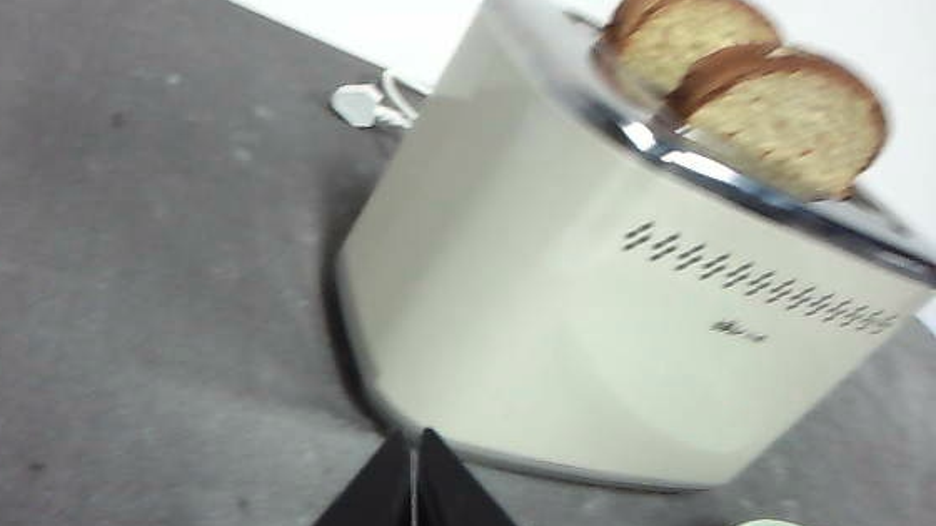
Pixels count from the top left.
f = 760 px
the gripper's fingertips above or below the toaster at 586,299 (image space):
below
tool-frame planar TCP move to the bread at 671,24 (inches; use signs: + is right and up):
(4.6, 2.1)
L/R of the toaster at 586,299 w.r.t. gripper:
right
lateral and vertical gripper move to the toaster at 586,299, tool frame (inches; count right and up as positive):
(2.6, -1.7)
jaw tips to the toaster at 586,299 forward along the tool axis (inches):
6.6
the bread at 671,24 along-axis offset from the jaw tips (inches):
10.2
